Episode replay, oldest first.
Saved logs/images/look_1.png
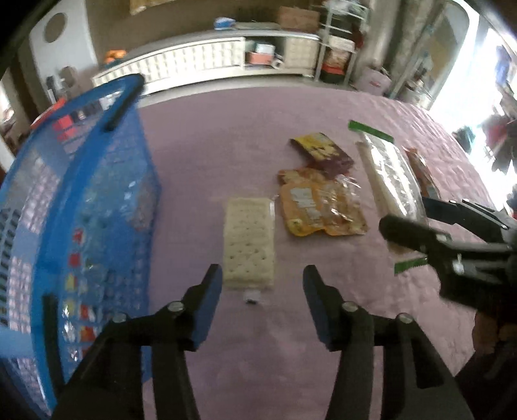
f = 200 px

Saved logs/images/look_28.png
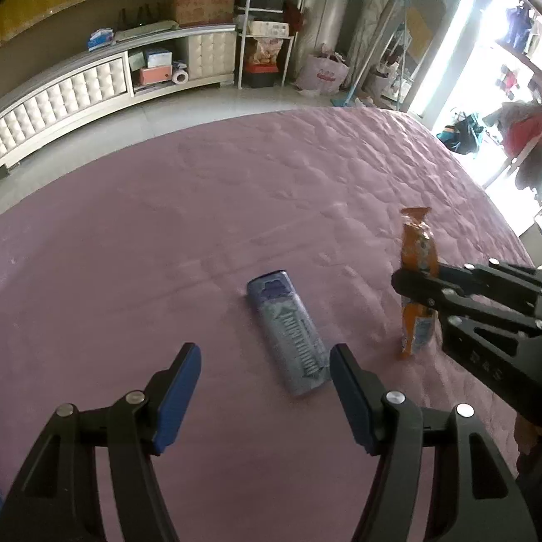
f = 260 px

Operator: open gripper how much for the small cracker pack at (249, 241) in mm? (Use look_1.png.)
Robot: Roughly 41 mm.
